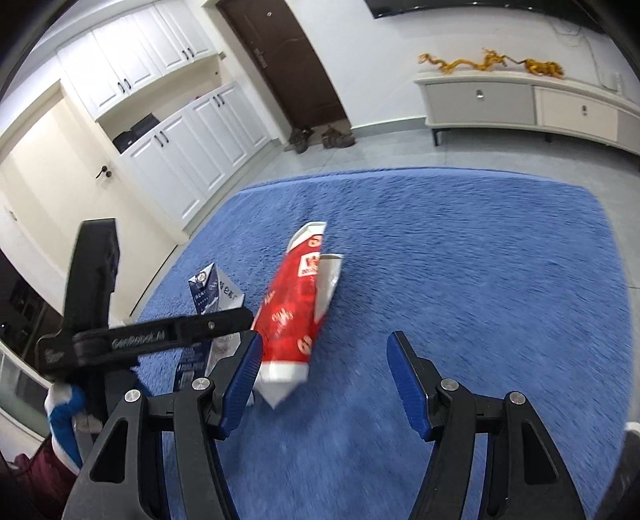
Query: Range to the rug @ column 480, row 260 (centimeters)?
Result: 16.1
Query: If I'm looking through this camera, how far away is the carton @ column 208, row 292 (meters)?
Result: 0.204
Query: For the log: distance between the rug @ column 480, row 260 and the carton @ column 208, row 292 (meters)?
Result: 0.227
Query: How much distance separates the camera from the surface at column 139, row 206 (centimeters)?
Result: 150.3
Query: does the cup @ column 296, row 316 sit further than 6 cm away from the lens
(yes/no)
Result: yes
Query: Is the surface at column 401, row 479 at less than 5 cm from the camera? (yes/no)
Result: no
